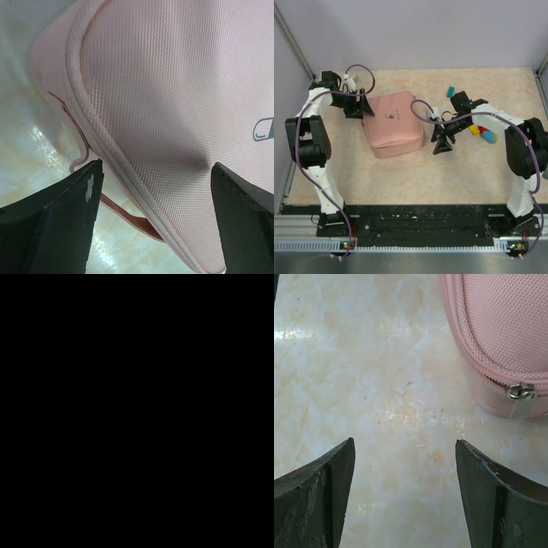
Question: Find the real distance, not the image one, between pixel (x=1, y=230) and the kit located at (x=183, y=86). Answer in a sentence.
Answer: I'd say 101 mm.

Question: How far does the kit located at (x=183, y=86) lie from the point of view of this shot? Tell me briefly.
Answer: 128 mm or so.

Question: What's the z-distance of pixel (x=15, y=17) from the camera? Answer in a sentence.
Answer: It's about 162 mm away.

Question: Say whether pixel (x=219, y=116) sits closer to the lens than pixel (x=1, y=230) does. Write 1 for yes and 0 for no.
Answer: 0

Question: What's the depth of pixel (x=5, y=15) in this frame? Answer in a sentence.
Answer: I'd estimate 159 mm.

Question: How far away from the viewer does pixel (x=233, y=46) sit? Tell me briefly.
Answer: 137 mm.

